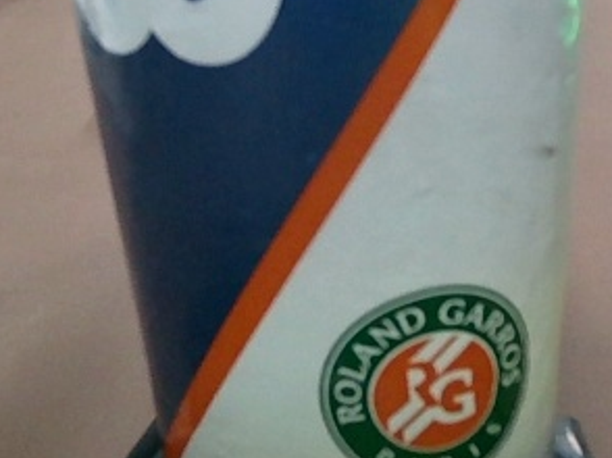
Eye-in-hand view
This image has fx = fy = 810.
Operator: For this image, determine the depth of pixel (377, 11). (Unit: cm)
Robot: around 8.4 centimetres
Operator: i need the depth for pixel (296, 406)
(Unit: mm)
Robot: around 107 millimetres
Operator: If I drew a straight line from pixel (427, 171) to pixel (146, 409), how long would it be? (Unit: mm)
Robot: around 226 millimetres
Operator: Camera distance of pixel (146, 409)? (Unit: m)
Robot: around 0.296 metres
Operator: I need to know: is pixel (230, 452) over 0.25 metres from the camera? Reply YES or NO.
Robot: NO
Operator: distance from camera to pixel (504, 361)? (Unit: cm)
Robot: around 10.7 centimetres
